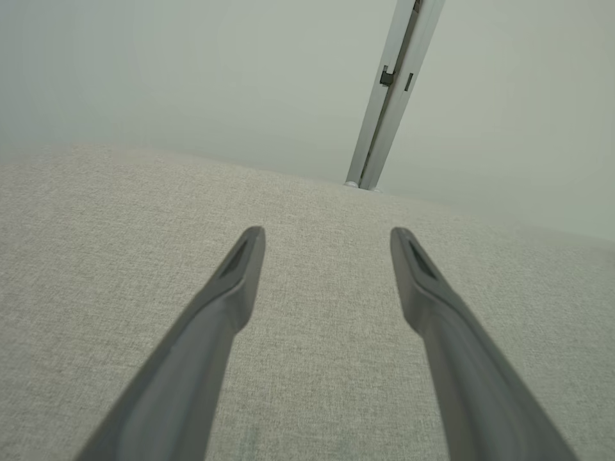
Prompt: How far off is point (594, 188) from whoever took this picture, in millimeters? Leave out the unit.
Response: 747

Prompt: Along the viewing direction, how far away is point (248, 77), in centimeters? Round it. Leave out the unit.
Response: 60

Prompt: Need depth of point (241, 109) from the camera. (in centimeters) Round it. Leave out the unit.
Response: 63

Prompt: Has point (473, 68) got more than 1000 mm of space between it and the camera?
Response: No.

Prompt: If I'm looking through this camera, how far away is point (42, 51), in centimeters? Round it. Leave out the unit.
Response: 57

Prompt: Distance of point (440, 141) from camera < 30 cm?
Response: No.

